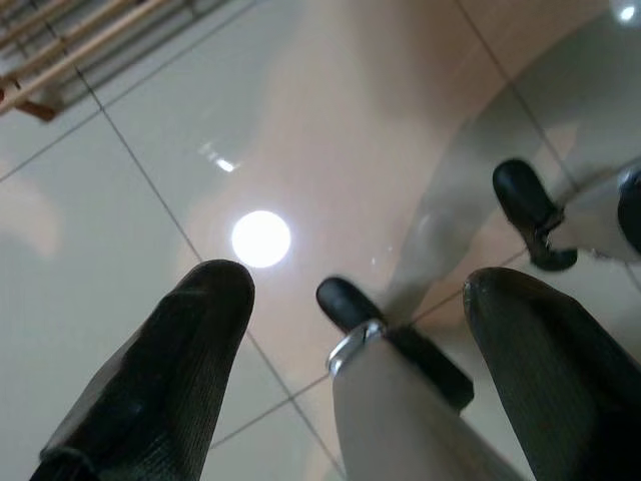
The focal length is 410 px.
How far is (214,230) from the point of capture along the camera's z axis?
66.1 centimetres

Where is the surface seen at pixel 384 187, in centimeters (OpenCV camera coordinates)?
(9.7, -8.3, 64.0)

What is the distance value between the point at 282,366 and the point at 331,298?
0.473ft

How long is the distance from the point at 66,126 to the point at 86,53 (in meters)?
0.141

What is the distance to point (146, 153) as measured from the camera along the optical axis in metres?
0.663

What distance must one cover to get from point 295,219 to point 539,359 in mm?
589

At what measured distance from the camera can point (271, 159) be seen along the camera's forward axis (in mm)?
645

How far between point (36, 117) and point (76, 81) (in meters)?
0.094

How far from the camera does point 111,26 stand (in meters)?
0.630

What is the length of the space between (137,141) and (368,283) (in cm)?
44.3

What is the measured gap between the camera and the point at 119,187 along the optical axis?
0.671m

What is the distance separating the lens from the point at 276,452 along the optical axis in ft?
2.166

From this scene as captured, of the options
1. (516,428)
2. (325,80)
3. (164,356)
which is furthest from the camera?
(325,80)

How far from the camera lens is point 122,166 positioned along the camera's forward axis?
668 millimetres

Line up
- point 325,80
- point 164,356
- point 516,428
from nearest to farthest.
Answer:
point 164,356, point 516,428, point 325,80

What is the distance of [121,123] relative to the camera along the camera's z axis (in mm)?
662

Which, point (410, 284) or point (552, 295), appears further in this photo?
point (410, 284)

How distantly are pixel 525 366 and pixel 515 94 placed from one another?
668 millimetres

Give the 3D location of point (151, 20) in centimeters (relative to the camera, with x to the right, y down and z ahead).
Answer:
(-27.6, -35.4, 64.5)

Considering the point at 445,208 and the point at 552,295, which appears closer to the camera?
the point at 552,295

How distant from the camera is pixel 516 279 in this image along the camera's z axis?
0.286 ft

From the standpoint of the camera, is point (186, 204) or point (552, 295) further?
point (186, 204)

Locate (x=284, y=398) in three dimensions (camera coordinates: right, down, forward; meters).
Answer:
(-0.062, 0.257, 0.654)
